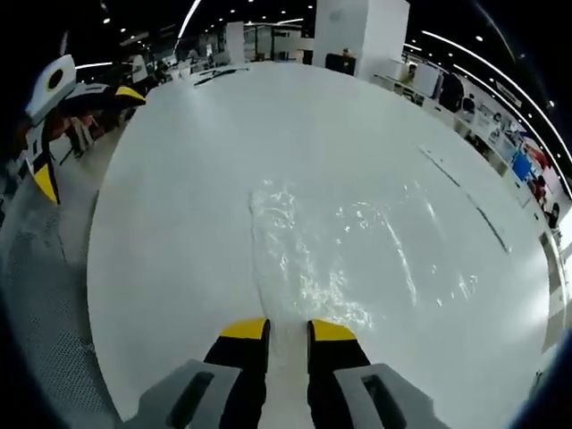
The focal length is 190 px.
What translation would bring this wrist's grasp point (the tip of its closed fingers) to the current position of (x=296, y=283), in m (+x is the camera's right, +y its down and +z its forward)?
(-0.004, -0.015, 0.008)

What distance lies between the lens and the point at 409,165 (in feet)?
0.799

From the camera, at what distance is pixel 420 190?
21.0 centimetres

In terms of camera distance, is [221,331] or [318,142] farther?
[318,142]

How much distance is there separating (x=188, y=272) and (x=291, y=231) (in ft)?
0.307

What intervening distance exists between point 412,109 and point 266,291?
0.852 meters

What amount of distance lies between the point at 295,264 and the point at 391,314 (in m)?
0.089

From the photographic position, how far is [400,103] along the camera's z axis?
0.548 m

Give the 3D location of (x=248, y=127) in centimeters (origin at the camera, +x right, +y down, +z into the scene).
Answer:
(-6.4, -16.8, 27.2)

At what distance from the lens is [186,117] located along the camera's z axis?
0.314 m

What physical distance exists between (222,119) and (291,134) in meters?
0.148

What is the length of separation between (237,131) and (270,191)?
151mm

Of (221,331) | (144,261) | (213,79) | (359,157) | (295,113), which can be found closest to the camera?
(221,331)

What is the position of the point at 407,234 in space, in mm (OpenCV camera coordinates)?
(124, 5, 166)

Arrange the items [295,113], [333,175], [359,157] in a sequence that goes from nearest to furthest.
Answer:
[333,175]
[359,157]
[295,113]

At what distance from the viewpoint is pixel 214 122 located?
0.936 feet

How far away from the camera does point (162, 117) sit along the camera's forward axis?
1.097 ft

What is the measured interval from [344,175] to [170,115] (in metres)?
0.434

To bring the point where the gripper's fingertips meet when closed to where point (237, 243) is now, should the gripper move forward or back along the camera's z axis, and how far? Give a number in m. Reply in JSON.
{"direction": "forward", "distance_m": 0.024}

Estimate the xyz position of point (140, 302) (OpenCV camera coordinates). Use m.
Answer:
(-0.122, 0.061, 0.113)

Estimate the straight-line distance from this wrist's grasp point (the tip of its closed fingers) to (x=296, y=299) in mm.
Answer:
7

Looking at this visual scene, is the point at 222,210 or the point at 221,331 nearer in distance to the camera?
the point at 221,331

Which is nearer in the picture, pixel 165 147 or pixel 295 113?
pixel 165 147

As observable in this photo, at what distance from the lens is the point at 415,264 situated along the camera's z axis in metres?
0.147

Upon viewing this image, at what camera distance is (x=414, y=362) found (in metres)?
0.097

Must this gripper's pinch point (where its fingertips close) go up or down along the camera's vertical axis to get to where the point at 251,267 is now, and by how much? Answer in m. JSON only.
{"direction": "up", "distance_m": 0.026}

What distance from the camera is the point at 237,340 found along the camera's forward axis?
78 mm
